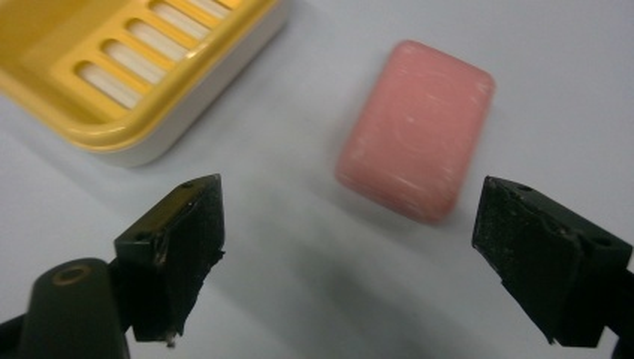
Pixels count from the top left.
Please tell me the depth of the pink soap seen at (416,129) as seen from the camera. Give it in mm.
140
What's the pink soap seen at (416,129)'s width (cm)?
5.2
